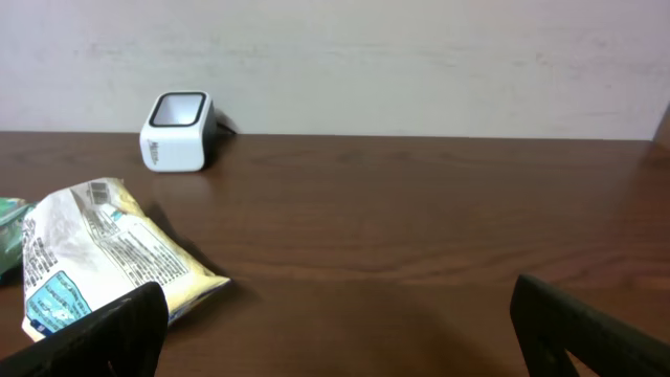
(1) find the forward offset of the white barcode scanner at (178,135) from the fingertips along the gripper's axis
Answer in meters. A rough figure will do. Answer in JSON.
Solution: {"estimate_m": 0.38}
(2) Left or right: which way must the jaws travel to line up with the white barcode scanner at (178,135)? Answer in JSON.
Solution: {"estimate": "left"}
